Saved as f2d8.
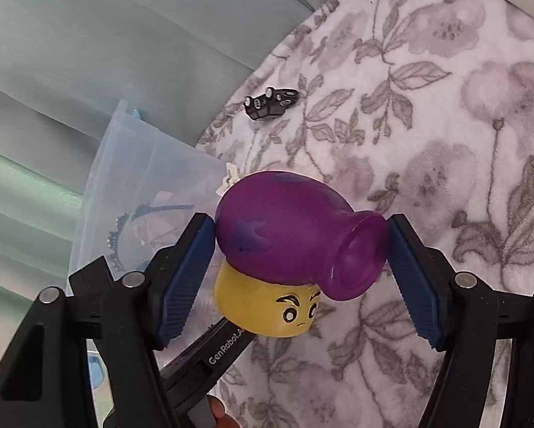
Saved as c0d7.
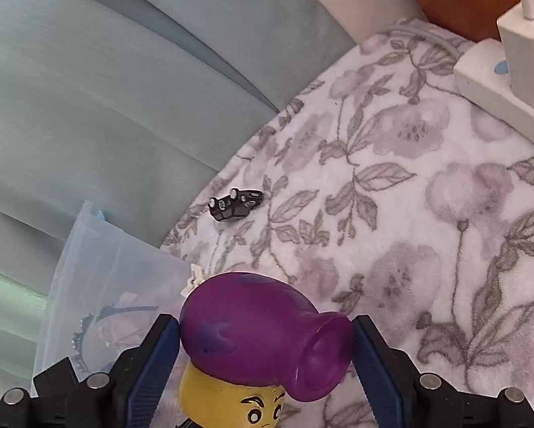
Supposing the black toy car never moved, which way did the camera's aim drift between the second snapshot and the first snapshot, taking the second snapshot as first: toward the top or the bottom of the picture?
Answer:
the bottom
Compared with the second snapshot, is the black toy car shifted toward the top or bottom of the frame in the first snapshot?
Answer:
top
